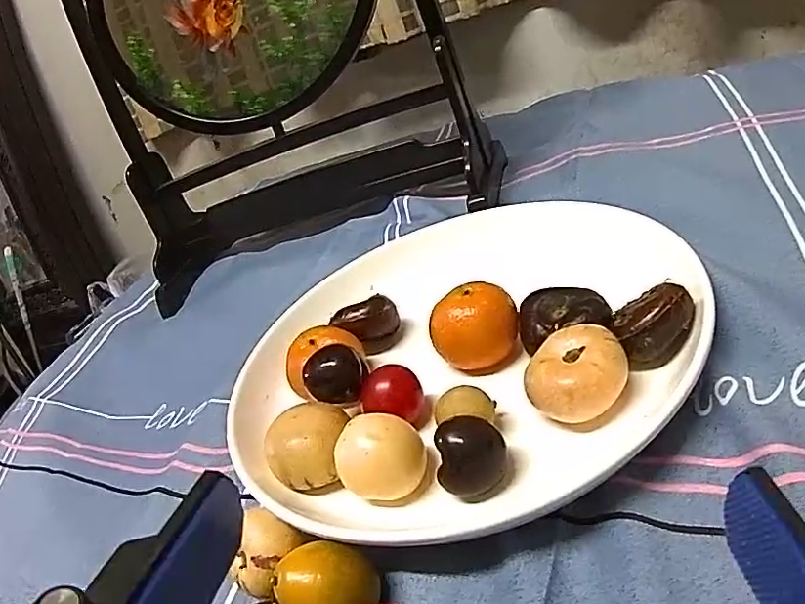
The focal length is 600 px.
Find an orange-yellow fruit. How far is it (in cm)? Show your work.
Location: (476, 315)
Edge pixels: (429, 326), (518, 326)
Span in the image = 518 - 429 = 89 px
Actual span ≈ 4.5 cm
Distance = focal length · actual span / span in the image = 600 · 4.5 / 89 = 30.3 cm
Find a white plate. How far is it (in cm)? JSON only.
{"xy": [525, 248], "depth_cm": 37.6}
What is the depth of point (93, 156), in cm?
137.5
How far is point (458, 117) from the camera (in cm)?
46.7
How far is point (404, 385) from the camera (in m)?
0.275
